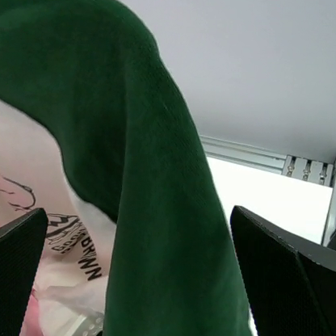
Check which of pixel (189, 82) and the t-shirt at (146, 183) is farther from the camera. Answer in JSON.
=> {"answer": "pixel (189, 82)"}
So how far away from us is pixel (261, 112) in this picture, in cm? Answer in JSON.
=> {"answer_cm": 68.4}
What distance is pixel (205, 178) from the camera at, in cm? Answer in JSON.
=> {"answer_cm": 12.6}
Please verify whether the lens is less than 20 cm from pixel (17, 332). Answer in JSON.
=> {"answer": true}
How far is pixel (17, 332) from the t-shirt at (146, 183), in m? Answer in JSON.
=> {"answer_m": 0.075}
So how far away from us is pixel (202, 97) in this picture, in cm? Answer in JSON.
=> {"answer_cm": 72.6}
